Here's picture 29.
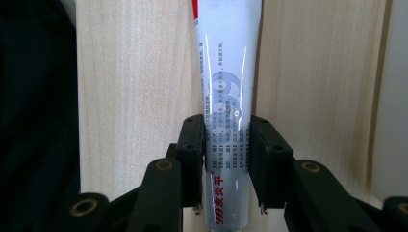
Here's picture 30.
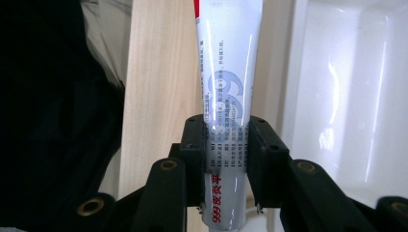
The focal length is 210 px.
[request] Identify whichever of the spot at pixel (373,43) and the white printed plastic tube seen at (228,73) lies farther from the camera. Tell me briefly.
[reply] The spot at pixel (373,43).
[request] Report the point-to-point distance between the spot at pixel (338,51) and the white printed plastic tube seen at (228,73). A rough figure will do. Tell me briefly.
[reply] They're about 23 cm apart.
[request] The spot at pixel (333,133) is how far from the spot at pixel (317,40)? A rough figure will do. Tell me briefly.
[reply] Around 12 cm.
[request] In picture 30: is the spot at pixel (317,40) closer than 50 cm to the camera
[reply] yes
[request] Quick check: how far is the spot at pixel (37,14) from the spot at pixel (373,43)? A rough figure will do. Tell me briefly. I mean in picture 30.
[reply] Somewhere around 44 cm.
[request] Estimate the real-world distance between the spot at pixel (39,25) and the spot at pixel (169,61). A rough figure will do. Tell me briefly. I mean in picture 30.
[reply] Roughly 19 cm.
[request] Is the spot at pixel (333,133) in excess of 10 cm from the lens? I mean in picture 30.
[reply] yes
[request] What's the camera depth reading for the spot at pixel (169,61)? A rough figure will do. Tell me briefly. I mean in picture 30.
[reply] 25 cm.
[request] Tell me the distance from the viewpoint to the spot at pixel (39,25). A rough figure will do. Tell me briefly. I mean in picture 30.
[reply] It's roughly 28 cm from the lens.
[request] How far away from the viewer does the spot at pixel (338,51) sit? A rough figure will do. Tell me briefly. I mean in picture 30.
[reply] Its depth is about 25 cm.
